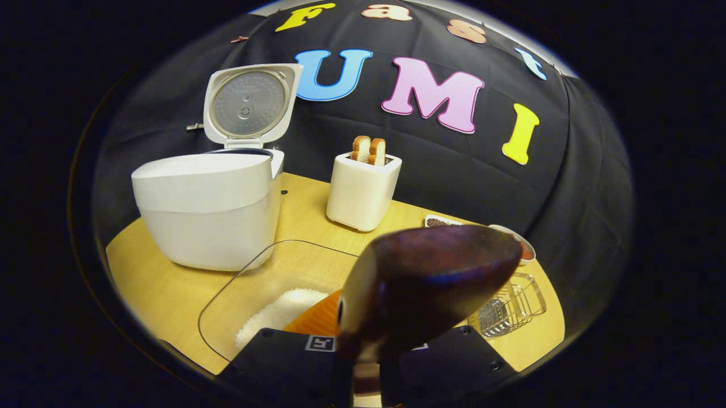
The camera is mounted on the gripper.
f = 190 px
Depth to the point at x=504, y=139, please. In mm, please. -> Approximately 504 millimeters.
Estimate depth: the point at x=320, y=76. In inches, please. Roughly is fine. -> About 20 inches.
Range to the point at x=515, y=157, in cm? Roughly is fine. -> Roughly 52 centimeters.
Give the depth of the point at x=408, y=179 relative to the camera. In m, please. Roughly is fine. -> Approximately 0.66 meters.
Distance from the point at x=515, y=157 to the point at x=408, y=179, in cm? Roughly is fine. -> Approximately 49 centimeters.
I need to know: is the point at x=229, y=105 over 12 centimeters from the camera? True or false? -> True
